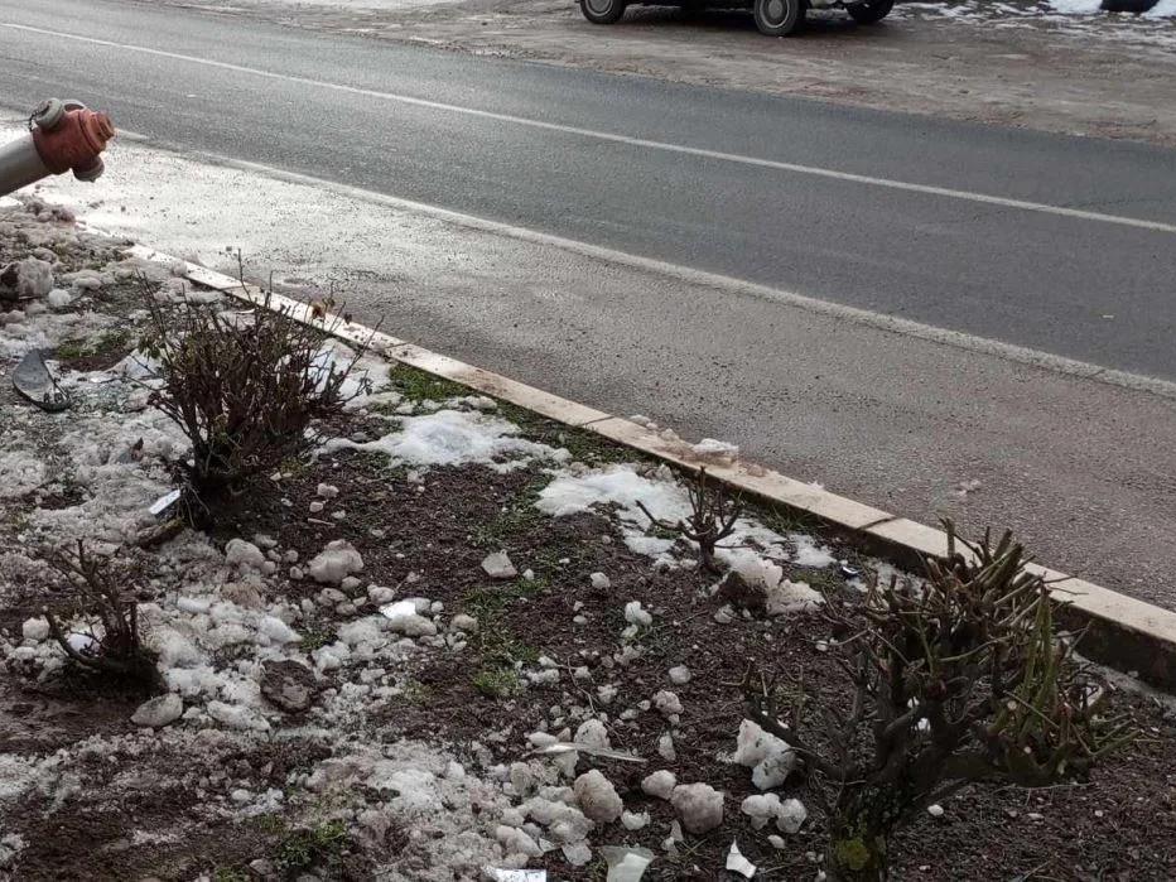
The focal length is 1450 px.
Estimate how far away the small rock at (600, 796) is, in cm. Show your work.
Opposite edges: (582, 773), (612, 822)
True span ≈ 12.1 cm
Span in the image = √((612 − 582)² + (822 − 773)²) = 57 px
Distance from the camera = focal length × true span ÷ span in the image = 1450 × 12.1 ÷ 57 = 307.8 cm
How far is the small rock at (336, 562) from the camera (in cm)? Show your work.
Opposite edges: (313, 580), (357, 550)
True span ≈ 14.7 cm
Span in the image = √((357 − 313)² + (580 − 550)²) = 53 px
Distance from the camera = focal length × true span ÷ span in the image = 1450 × 14.7 ÷ 53 = 402.2 cm
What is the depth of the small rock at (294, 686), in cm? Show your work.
Opposite edges: (259, 687), (322, 687)
True span ≈ 15.1 cm
Span in the image = 322 − 259 = 63 px
Distance from the camera = focal length × true span ÷ span in the image = 1450 × 15.1 ÷ 63 = 347.5 cm
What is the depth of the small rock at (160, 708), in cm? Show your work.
Opposite edges: (130, 721), (184, 703)
True span ≈ 13.0 cm
Span in the image = √((184 − 130)² + (721 − 703)²) = 57 px
Distance from the camera = focal length × true span ÷ span in the image = 1450 × 13.0 ÷ 57 = 330.7 cm
